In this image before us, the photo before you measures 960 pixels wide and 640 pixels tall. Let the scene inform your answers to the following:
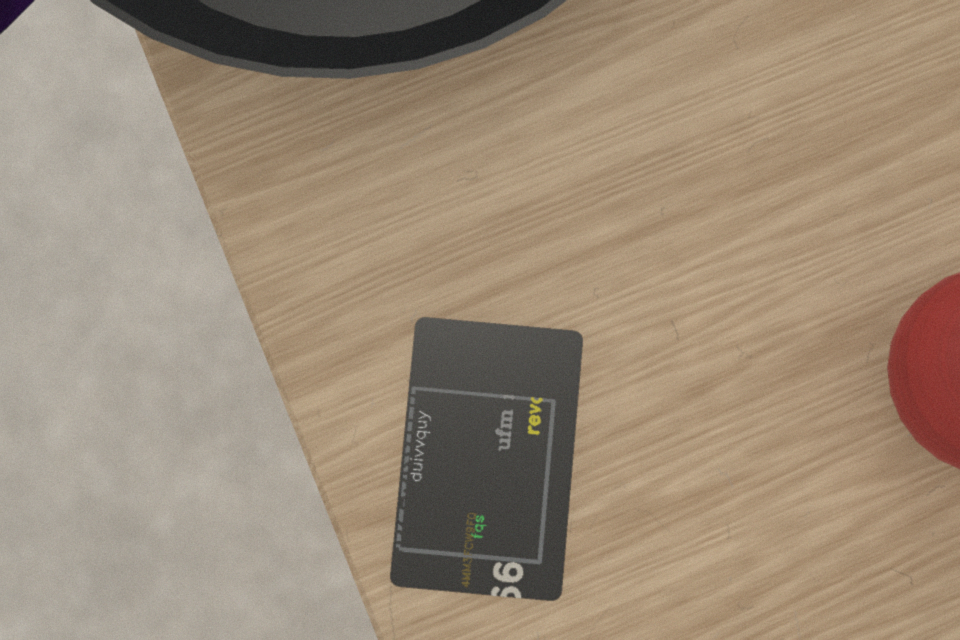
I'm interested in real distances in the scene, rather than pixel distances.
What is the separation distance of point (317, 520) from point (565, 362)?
889 mm

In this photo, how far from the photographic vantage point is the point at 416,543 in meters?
0.61

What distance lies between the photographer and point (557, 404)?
24.26 inches

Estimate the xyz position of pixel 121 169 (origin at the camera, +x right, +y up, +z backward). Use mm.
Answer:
(-283, 119, -1532)

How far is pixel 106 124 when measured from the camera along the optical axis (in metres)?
1.54

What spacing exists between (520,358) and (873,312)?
114 mm

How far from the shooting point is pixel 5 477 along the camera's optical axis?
1.49m

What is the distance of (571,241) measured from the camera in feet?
2.06

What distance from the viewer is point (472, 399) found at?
24.28 inches

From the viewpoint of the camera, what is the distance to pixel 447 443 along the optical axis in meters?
0.61

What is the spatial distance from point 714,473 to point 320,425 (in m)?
0.13

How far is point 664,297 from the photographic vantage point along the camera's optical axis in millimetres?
623

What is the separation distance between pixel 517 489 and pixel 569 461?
0.061ft

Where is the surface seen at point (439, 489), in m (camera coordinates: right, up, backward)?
(-0.013, -0.053, -0.612)
